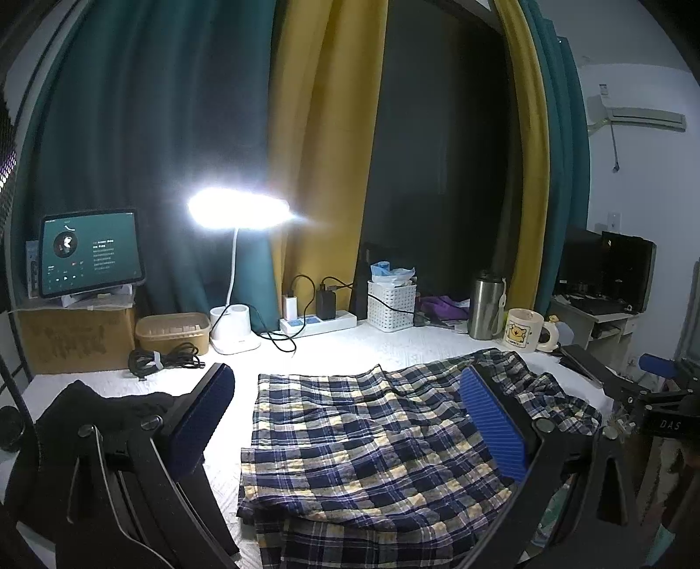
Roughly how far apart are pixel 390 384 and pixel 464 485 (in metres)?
0.21

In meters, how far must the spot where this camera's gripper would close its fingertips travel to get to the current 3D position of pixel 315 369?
0.37

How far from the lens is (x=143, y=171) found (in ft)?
1.30

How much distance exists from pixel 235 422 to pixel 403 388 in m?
0.26

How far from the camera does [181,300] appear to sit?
1.724 feet

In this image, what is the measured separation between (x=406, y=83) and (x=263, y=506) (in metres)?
1.00

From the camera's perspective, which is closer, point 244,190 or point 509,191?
point 244,190

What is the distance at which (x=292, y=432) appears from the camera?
0.30 meters

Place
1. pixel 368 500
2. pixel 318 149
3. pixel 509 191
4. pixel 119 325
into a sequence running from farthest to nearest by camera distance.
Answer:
pixel 509 191 > pixel 318 149 > pixel 119 325 > pixel 368 500

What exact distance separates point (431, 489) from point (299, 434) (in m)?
0.18

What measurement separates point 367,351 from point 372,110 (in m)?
0.55

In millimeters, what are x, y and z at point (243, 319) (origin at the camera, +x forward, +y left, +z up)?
(557, 227, -63)

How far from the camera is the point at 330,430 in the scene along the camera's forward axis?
311 millimetres

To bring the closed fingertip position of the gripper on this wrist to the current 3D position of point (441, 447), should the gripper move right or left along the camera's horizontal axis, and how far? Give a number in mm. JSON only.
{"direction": "right", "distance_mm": 109}

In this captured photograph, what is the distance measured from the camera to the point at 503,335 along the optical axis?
573 mm

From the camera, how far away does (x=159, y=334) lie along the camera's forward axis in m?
0.41

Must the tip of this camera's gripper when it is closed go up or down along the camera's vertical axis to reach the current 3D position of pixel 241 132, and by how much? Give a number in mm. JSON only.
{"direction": "up", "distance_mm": 333}

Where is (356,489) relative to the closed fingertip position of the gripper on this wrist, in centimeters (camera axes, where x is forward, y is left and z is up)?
(6.7, -1.0, -15.0)

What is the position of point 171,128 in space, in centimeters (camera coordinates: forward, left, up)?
(37.6, 34.9, 32.5)

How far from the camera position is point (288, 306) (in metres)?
0.64

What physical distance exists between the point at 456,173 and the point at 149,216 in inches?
35.92

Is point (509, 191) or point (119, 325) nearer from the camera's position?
point (119, 325)

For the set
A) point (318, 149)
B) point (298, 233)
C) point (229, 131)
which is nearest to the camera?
point (229, 131)

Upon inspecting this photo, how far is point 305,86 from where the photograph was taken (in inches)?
17.32

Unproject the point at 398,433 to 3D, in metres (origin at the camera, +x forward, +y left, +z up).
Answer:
(0.267, -0.060, -0.161)

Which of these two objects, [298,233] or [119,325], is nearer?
[119,325]

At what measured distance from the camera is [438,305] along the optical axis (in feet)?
2.31
